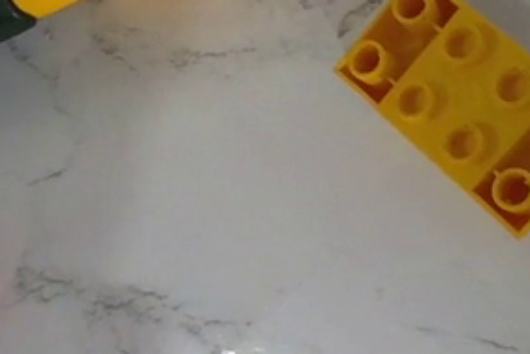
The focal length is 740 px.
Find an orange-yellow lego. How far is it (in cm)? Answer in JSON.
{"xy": [480, 100], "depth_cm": 16.8}
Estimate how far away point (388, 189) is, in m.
0.199
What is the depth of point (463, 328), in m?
0.189
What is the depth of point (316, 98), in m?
0.210
